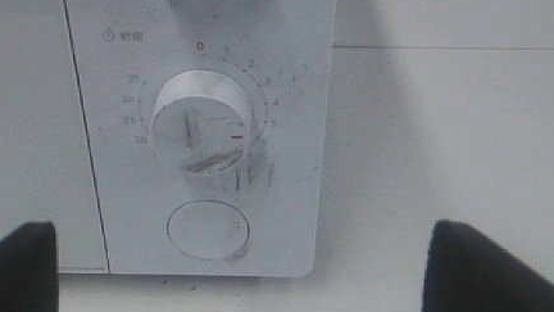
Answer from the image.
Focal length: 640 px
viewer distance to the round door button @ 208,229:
27.7 centimeters.
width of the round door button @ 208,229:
3.5 centimeters.
